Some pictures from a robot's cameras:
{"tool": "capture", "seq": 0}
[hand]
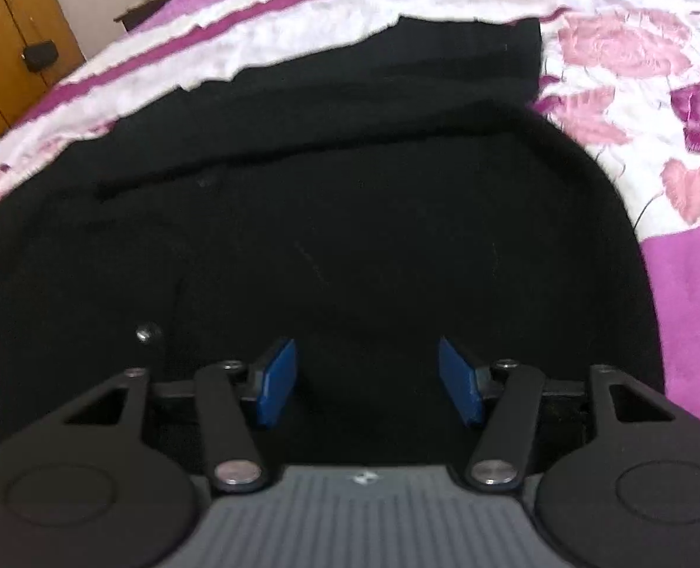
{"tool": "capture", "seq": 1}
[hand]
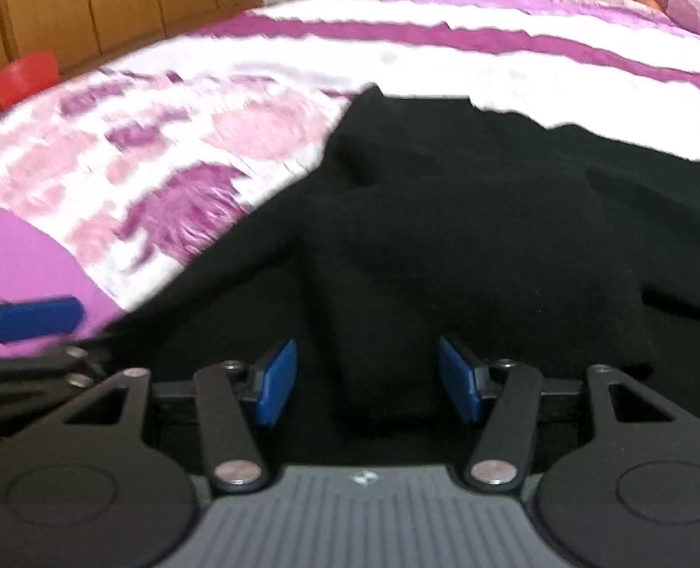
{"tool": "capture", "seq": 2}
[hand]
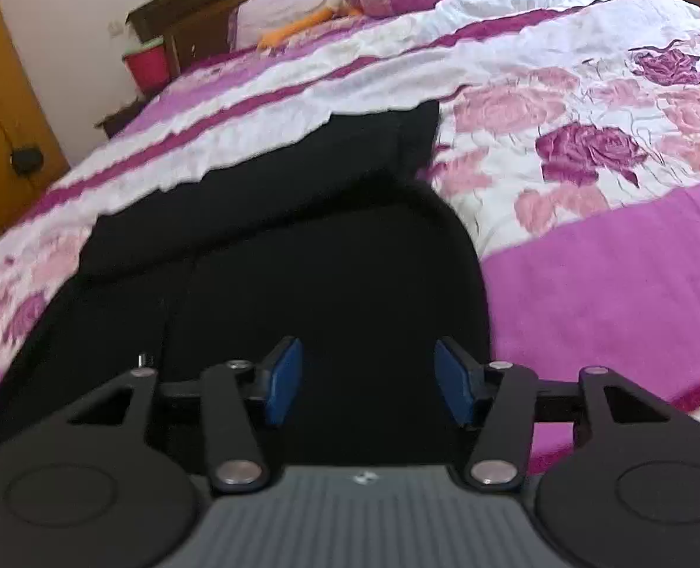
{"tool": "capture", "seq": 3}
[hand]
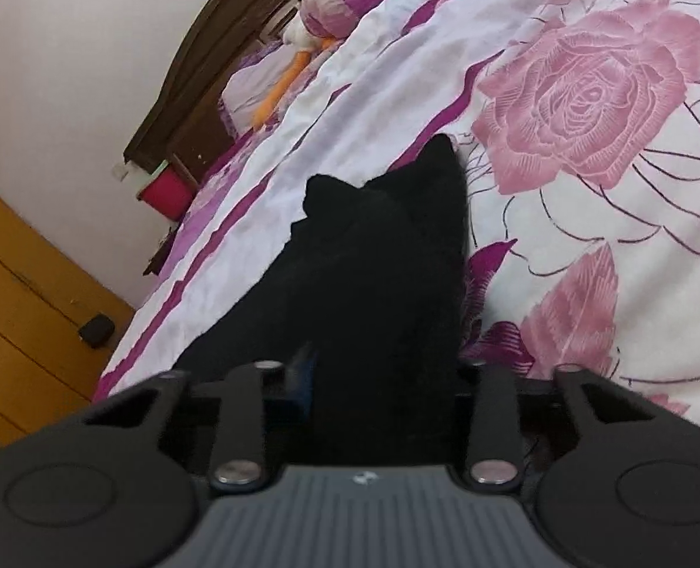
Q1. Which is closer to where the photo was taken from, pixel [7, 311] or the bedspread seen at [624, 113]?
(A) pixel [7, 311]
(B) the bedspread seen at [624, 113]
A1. B

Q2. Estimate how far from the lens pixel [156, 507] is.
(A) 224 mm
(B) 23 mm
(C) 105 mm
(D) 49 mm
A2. D

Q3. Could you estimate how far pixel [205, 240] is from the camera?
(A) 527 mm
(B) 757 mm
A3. B

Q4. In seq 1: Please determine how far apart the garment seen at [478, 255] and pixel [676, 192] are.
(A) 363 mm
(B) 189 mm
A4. B

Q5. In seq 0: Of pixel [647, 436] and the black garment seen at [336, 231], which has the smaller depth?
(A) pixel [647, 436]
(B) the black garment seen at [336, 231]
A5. A

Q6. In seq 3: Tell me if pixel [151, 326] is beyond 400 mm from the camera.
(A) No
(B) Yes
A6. B

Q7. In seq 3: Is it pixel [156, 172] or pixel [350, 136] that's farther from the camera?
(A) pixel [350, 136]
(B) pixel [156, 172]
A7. B

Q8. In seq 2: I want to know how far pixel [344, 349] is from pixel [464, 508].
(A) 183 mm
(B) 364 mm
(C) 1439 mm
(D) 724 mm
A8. A

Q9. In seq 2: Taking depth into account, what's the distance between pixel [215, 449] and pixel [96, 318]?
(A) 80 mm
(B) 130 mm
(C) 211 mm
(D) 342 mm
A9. D

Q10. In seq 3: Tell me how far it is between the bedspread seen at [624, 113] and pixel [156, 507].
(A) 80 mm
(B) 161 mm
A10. B

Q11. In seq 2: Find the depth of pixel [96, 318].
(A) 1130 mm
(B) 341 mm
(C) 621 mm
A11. B

